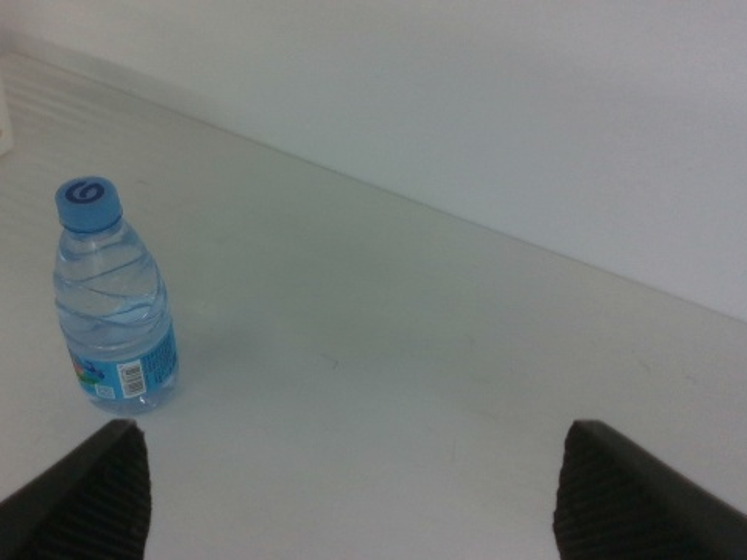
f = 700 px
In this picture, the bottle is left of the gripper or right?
Left.
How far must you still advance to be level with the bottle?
~0.266 m.
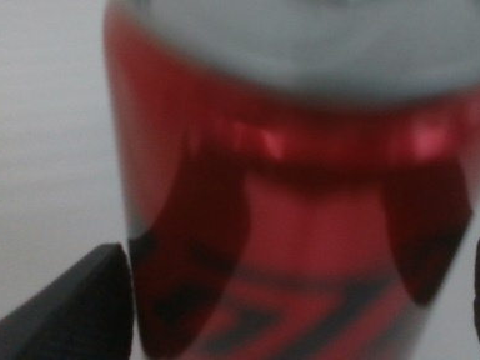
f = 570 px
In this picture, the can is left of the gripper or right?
Right.
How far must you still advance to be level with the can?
~0.148 m.
